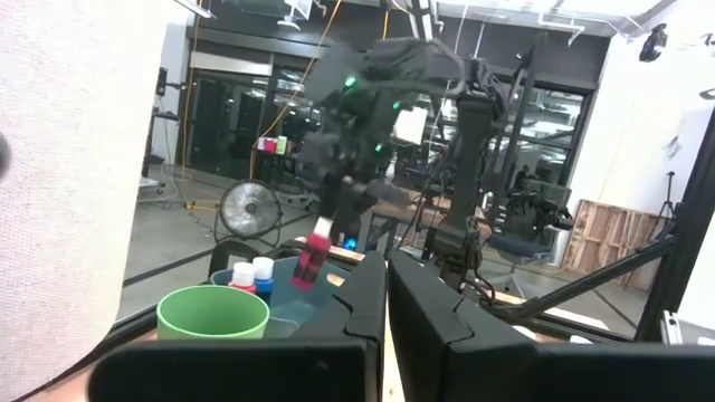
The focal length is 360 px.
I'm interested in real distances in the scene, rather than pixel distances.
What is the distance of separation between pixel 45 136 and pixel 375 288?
0.109 metres

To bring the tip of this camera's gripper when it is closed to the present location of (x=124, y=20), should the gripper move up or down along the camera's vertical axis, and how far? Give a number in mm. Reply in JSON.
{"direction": "up", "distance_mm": 81}

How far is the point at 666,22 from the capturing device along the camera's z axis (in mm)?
3350

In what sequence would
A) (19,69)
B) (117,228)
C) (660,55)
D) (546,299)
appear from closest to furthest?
(19,69) < (117,228) < (546,299) < (660,55)

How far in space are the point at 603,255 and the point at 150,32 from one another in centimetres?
438.0

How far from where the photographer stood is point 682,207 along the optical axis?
24.66 inches

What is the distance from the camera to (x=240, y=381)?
0.035m

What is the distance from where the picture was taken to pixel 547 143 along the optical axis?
377.0 centimetres

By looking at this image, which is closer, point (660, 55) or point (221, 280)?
point (221, 280)

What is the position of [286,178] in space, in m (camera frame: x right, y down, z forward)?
(-0.921, -0.330, 4.540)

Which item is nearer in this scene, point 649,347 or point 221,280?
point 649,347

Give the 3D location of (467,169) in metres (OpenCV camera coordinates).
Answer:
(0.207, -0.068, 0.698)

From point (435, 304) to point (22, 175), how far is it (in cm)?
12.2

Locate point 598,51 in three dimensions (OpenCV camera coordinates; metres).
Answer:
(2.390, -1.532, 3.590)

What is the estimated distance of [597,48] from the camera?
141.36 inches

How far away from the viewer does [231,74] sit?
4.438 meters

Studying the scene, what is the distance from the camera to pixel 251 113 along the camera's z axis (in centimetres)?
447.1

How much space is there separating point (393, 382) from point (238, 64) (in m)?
4.672

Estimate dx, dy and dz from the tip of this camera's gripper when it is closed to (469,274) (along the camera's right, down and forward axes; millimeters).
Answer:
(229, 133, 678)

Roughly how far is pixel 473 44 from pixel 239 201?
290.9 centimetres

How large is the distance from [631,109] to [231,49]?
4.426 metres

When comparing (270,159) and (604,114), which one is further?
(270,159)

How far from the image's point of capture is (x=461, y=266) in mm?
738

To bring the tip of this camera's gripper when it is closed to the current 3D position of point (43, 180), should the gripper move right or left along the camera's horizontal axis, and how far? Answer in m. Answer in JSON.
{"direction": "left", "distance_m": 0.108}

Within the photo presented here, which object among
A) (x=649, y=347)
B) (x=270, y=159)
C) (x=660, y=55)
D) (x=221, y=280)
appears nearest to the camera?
(x=649, y=347)

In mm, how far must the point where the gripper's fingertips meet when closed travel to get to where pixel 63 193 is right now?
110

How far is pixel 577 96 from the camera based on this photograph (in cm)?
366.4
